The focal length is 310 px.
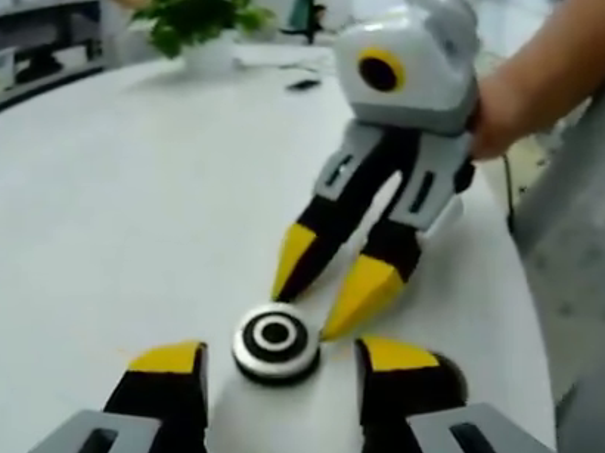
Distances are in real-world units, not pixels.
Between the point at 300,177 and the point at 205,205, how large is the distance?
0.10m

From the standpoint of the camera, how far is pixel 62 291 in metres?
0.16

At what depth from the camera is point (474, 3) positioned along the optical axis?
3.53m

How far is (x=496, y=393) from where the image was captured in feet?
0.43

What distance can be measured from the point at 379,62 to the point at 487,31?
18.144 feet

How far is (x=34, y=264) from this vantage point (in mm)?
173

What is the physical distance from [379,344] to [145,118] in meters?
0.49

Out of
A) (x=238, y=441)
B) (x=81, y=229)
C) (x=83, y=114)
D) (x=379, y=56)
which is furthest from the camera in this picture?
(x=83, y=114)

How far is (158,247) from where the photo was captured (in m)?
0.21

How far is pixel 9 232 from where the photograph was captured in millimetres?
194

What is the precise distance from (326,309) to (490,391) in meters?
0.11

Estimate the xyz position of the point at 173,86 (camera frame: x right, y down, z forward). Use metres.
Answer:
(-0.305, -0.331, 0.649)

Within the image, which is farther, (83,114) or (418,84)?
(83,114)

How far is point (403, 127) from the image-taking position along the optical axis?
0.582 feet

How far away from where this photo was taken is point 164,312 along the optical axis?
165mm

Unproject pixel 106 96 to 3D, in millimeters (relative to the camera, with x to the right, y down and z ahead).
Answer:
(-460, -300, 590)

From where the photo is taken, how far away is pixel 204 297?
0.583ft

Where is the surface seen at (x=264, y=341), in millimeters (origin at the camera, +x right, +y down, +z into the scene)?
(-17, 54, 140)

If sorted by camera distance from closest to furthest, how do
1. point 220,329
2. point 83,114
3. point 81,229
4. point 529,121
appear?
1. point 220,329
2. point 529,121
3. point 81,229
4. point 83,114

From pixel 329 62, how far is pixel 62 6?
2.07 m

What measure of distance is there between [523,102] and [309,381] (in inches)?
9.39

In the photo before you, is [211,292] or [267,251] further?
[267,251]
